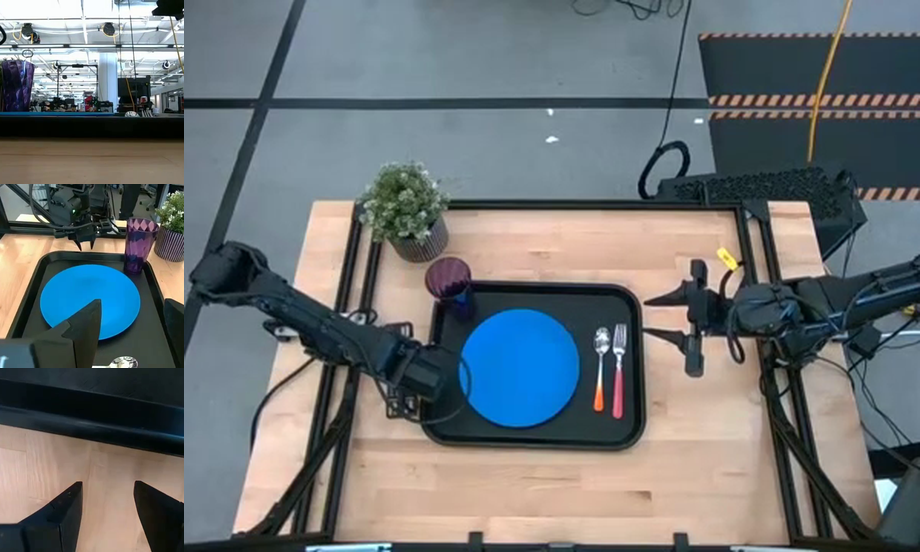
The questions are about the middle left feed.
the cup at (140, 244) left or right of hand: Right
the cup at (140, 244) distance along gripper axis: 35cm
